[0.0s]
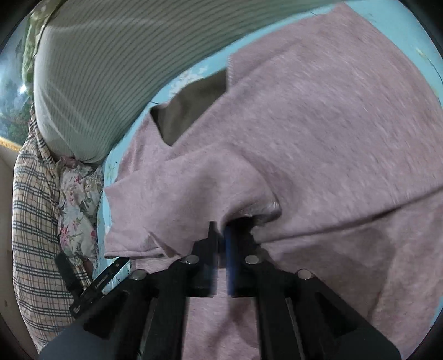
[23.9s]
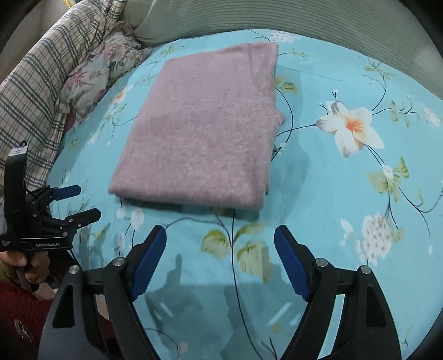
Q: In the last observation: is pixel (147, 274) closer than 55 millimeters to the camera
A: no
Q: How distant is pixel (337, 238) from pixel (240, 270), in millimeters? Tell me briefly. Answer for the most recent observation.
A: roughly 103 millimeters
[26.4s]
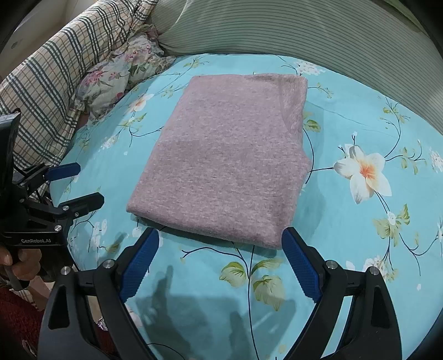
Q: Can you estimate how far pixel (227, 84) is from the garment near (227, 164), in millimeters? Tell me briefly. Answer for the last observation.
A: Approximately 185 millimeters.
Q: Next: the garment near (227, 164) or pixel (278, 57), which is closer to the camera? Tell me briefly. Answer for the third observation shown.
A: The garment near (227, 164) is nearer.
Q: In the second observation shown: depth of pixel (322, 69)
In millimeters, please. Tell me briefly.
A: Roughly 222 millimeters.
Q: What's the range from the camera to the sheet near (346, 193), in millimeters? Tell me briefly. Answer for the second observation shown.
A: 148 millimeters, roughly.
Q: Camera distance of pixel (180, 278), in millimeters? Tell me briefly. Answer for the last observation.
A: About 183 millimeters.
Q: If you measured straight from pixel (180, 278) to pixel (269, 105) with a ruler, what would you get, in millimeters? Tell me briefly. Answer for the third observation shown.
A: ~271 millimeters
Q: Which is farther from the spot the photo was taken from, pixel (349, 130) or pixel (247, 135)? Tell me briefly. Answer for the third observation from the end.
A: That would be pixel (247, 135).
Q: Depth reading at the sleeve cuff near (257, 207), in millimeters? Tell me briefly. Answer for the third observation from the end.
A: Close to 115 millimeters.
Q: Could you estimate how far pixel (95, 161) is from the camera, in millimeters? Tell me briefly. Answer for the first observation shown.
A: About 485 millimeters from the camera.
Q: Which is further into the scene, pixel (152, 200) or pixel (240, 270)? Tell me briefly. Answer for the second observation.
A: Pixel (152, 200) lies farther out.
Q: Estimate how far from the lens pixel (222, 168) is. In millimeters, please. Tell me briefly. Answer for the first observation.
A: About 134 millimeters from the camera.
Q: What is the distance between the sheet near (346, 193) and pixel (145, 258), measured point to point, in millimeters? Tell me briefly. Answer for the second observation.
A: I'd say 191 millimeters.
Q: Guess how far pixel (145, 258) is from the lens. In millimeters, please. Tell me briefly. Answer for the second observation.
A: 78 millimeters, roughly.
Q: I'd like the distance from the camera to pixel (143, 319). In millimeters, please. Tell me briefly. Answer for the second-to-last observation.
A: Estimated at 149 millimeters.
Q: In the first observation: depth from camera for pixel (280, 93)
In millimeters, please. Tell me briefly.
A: I'd say 117 millimeters.
